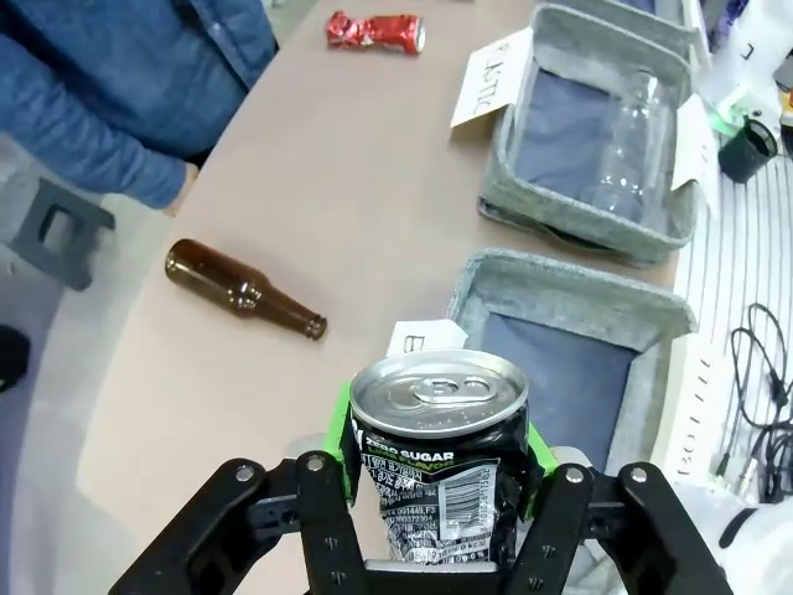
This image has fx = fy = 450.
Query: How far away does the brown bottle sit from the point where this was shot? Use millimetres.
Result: Roughly 417 mm.
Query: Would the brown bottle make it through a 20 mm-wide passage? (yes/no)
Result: No.
